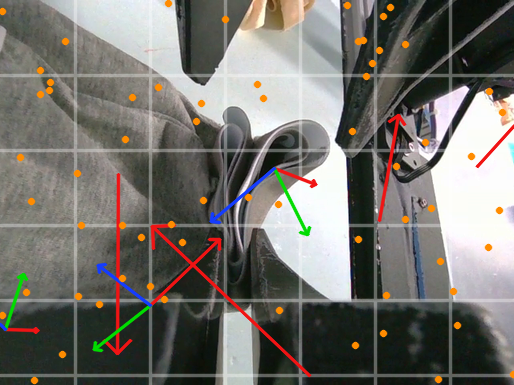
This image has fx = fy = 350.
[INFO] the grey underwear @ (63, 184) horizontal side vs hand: left
